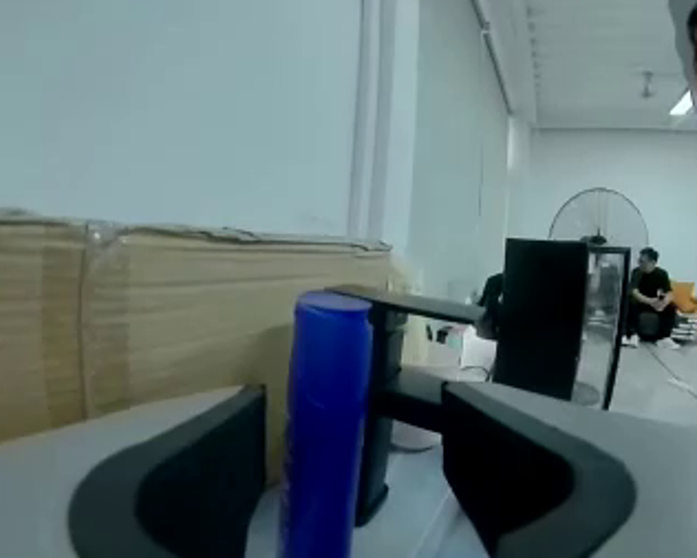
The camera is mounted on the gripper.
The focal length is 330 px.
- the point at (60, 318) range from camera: 0.12 metres.
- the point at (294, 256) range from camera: 0.25 metres.
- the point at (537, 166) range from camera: 4.01 metres.
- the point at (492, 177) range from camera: 2.58 metres.
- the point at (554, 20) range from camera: 1.99 metres.
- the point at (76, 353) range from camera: 0.13 metres.
